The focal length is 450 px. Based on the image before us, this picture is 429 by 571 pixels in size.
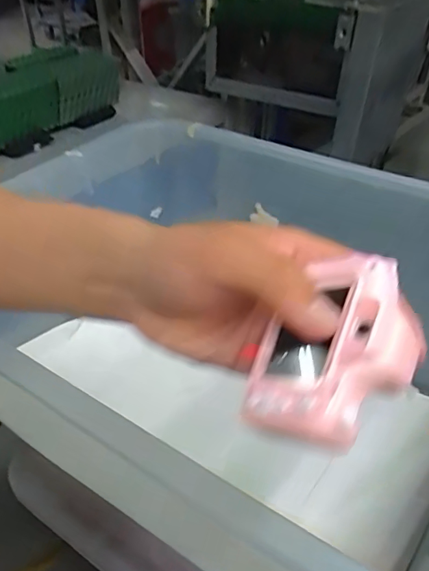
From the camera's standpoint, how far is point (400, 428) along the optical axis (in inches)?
23.70

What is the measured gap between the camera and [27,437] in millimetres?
535

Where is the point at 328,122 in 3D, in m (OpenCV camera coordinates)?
(0.327, -0.413, 1.607)

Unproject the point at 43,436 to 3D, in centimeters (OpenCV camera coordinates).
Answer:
(-21.8, 19.5, 52.3)

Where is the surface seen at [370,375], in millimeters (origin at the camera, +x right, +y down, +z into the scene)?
(58, 38, 170)

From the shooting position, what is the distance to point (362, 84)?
146.2 cm

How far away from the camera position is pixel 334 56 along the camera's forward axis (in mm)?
1493

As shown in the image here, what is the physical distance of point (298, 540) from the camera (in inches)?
8.67

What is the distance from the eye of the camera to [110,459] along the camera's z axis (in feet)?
1.591

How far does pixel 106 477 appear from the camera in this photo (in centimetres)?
48.7

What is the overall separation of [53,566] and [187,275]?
0.984 meters

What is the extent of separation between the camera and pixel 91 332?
2.176 ft

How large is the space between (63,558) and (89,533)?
1.476 feet

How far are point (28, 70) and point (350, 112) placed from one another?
3.465 feet

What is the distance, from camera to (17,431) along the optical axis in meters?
0.540
